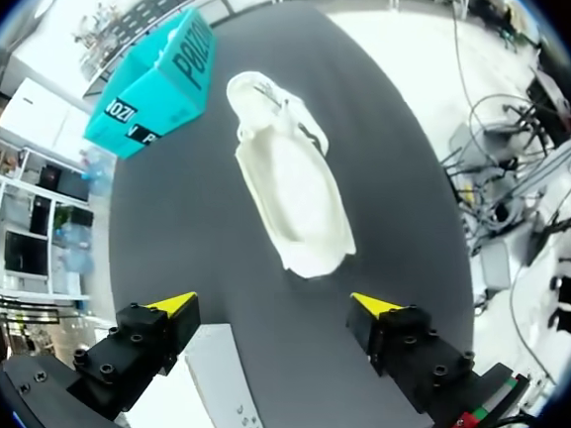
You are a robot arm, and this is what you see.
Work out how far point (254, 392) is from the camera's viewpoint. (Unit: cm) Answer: 23.2 centimetres.
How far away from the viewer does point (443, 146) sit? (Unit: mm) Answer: 932 millimetres.
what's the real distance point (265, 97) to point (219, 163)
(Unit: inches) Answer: 7.5 inches.
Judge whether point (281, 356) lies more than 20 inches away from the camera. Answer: Nope.
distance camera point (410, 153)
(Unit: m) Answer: 0.256 metres.
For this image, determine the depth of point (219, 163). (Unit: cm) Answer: 33.5 centimetres.
